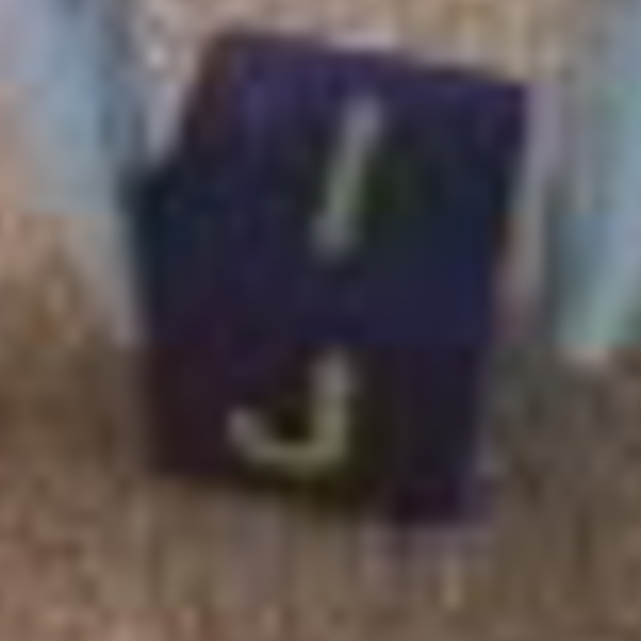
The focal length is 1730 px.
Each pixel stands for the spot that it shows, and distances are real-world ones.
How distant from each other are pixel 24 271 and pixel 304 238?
0.151 ft

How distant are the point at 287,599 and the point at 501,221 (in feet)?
0.147

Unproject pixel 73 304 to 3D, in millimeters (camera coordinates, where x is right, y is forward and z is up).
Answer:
(-28, 202, 2)

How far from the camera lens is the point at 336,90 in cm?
18.2

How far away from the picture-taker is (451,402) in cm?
17.8

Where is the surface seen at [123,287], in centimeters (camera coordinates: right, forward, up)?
(-2.0, 18.0, 0.3)

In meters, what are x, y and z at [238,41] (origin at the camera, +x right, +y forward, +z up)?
(-0.009, 0.186, 0.030)

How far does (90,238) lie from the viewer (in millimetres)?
174

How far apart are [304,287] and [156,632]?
0.127 ft

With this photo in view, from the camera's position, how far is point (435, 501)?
7.11 inches

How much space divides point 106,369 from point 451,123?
49 mm

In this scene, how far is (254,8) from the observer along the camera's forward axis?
23.3 centimetres

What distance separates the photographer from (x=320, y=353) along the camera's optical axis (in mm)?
175

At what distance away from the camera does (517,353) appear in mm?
200

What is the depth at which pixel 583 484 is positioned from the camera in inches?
7.46

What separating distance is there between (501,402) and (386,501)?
21mm

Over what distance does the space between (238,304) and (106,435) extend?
29mm

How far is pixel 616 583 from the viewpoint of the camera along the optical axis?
0.182 m
